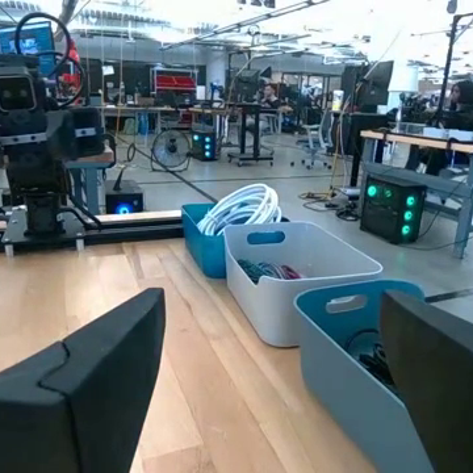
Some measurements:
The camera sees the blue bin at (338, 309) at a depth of 16 inches.
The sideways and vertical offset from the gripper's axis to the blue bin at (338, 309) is 3 inches right and 6 inches down.
